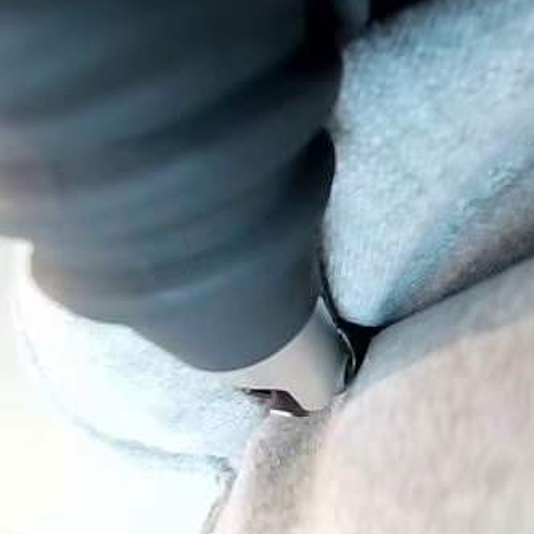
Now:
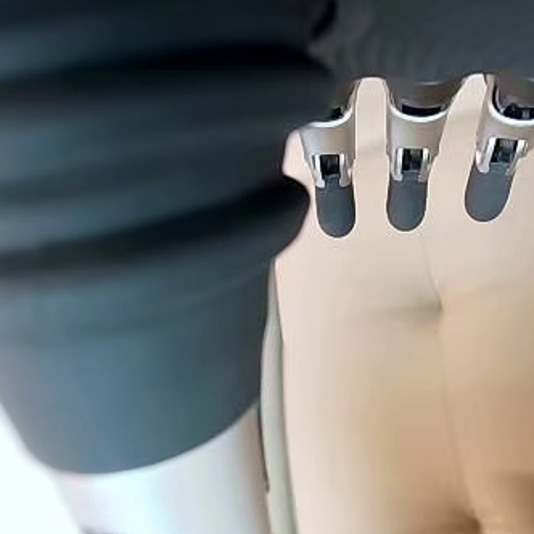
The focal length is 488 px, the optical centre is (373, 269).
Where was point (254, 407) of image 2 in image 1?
on the gripper
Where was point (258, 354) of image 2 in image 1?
on the gripper
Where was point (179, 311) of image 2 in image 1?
on the gripper
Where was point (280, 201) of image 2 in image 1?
on the gripper
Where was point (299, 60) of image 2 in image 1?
on the gripper
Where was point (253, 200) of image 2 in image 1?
on the gripper
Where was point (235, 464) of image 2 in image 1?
on the gripper
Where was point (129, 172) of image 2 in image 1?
on the gripper
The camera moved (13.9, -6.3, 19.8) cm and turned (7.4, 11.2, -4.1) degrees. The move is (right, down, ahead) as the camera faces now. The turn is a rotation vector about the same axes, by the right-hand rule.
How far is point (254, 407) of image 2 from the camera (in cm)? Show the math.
Same point in image 1: it moves with the camera, so can't triangulate
Depth: about 8.0 cm
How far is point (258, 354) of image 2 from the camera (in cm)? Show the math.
Same point in image 1: it moves with the camera, so can't triangulate
Depth: about 7.8 cm
